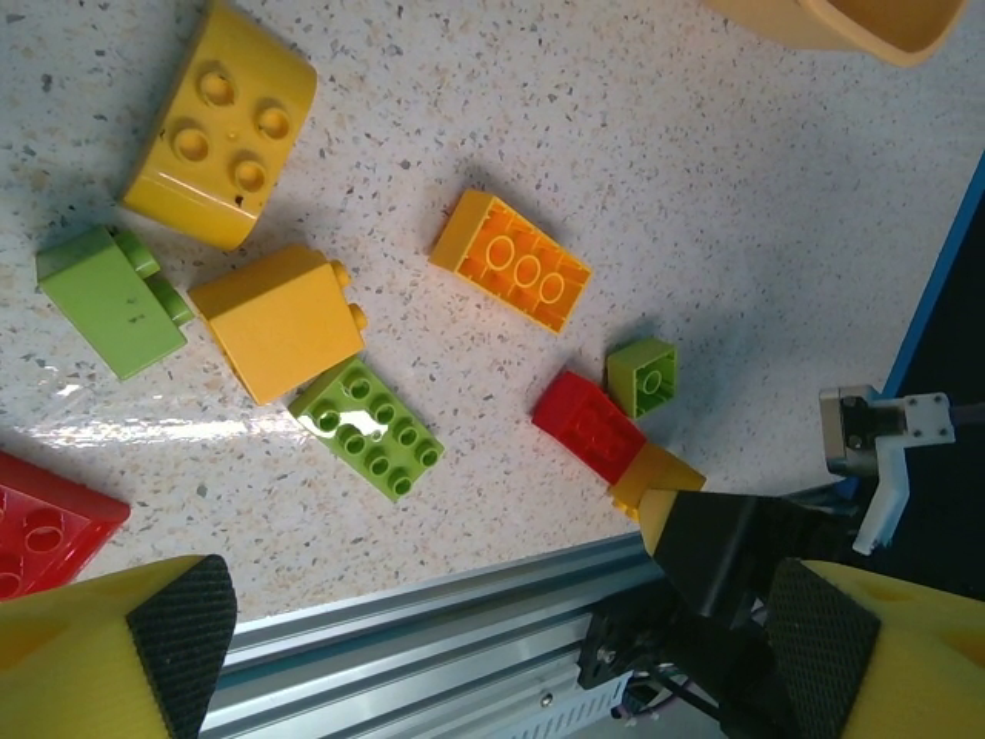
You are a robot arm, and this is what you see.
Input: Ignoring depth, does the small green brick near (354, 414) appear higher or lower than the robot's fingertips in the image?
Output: In the image, the small green brick near (354, 414) appears higher than the robot's fingertips.
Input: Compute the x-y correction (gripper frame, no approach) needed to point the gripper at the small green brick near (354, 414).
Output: The in-plane displacement from the gripper axis to the small green brick near (354, 414) amounts to 2.2 inches left and 1.8 inches down.
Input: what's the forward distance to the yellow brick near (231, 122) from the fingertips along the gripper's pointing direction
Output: That'd be 4.1 inches.
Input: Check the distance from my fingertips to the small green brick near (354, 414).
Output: The fingertips are 5.7 inches from the small green brick near (354, 414).
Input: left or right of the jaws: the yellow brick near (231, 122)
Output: Pretty sure it's left.
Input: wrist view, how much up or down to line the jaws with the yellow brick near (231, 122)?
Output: The yellow brick near (231, 122) is 2.3 inches up.
